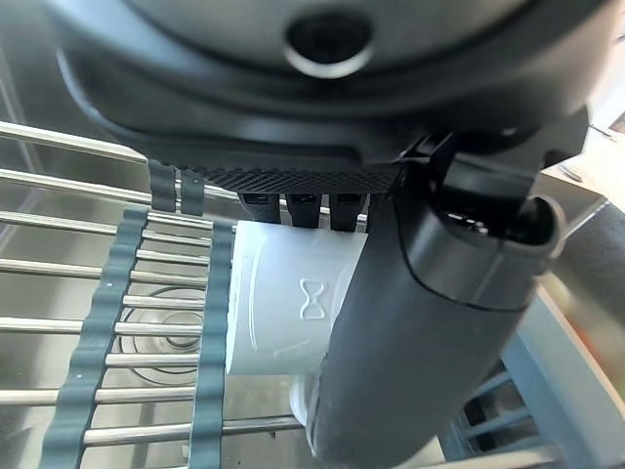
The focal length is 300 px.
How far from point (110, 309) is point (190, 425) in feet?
0.251

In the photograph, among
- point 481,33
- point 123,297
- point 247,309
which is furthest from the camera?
point 123,297

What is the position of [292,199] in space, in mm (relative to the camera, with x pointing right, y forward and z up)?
(-13, 113, 18)

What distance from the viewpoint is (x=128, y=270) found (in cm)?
17.8

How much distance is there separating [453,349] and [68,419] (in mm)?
163

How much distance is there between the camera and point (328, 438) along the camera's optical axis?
94mm

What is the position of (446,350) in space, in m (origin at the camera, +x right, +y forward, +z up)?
(0.025, 0.063, -0.022)

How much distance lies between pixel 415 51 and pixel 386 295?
0.043m

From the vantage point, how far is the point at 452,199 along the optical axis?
0.185 feet

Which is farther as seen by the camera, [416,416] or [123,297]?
[123,297]

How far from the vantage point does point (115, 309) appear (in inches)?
6.39

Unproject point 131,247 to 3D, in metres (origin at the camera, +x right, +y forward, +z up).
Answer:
(-0.124, 0.187, -0.001)

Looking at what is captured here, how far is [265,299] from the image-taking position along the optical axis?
0.112m

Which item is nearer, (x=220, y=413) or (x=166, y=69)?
(x=166, y=69)

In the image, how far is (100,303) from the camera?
0.531 ft

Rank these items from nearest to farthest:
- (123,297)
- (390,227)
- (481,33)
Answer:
1. (481,33)
2. (390,227)
3. (123,297)

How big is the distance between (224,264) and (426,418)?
0.521 ft

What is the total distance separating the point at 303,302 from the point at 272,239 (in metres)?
0.028

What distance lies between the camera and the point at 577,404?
0.117 m

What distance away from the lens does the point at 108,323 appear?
157 mm

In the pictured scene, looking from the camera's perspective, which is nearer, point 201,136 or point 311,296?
point 201,136

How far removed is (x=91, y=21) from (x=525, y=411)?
7.73 inches

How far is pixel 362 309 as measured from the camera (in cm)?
7.0
